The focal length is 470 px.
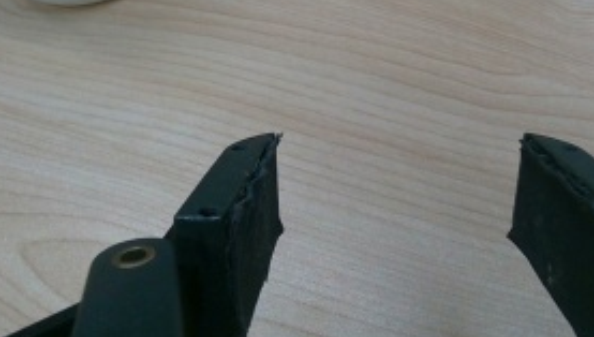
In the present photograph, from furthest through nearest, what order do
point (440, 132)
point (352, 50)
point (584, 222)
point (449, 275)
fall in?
point (352, 50) → point (440, 132) → point (449, 275) → point (584, 222)

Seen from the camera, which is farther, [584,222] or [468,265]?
[468,265]

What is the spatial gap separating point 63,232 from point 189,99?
6.4 centimetres

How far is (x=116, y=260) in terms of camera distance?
0.234 ft

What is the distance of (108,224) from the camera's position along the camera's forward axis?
6.52 inches

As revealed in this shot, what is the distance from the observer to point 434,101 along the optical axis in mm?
176

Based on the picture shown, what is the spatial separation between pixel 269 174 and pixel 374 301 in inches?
2.64

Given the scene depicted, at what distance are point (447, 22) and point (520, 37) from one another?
0.03 metres

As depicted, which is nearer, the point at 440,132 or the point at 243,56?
the point at 440,132

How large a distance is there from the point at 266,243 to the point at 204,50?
0.13 meters

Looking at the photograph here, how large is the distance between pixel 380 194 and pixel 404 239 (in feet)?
0.06

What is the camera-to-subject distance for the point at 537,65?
180 millimetres

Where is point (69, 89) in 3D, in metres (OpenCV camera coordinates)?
(-0.091, -0.033, 0.200)

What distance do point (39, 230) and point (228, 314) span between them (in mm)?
117

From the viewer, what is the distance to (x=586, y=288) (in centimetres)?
7.2

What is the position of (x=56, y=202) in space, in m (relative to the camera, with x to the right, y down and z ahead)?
(-0.081, 0.011, 0.172)

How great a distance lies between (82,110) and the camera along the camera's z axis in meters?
0.19

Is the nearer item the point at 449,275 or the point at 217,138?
the point at 449,275

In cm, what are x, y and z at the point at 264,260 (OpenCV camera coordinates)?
(-0.6, 1.8, 9.4)

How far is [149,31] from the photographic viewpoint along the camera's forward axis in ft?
0.70

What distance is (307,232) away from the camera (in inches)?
6.11

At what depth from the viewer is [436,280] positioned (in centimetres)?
14.2

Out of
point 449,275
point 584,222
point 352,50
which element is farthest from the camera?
point 352,50
